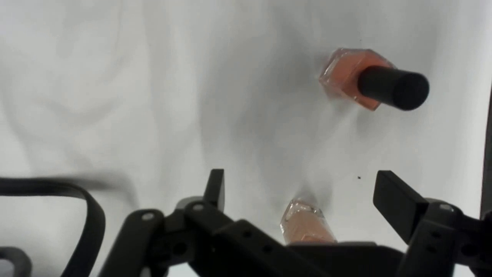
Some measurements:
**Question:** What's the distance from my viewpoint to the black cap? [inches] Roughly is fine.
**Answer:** About 5 in.

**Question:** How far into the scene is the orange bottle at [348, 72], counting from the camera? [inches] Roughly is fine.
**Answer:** About 6 in from the camera.

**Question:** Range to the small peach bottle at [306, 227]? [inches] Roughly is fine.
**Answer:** That's 8 in.

